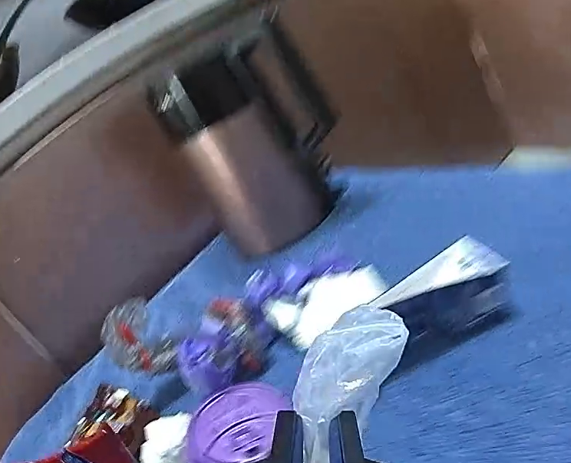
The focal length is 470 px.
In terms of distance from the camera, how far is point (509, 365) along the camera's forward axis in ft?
0.83

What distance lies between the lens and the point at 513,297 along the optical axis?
11.80 inches

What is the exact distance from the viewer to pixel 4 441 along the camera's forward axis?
1.830 feet

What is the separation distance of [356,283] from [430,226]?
11.0 cm

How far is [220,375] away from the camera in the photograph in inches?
13.90

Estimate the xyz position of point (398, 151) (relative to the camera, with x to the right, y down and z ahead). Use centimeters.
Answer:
(23.4, -17.2, 96.5)

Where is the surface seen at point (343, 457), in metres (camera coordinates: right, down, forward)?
(0.012, 0.048, 0.093)

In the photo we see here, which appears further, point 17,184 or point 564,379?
point 17,184

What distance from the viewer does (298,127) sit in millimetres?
530

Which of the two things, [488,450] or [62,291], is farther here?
[62,291]

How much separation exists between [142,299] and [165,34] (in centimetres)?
40.6

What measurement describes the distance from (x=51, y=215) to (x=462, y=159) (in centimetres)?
91.0

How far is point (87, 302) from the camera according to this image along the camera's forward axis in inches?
24.95

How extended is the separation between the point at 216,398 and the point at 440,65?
96.5 centimetres

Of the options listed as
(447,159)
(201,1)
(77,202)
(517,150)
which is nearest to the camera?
(77,202)

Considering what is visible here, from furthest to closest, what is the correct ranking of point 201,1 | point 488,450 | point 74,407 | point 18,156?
point 201,1
point 18,156
point 74,407
point 488,450

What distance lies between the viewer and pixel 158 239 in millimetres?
693

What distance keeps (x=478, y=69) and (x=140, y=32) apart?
861 mm

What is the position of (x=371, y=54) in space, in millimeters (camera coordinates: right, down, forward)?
(167, -365, 906)

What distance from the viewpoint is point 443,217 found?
0.43m

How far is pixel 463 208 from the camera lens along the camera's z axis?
1.394 ft

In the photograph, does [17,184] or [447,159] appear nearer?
[17,184]

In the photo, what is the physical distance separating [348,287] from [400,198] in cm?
17.2
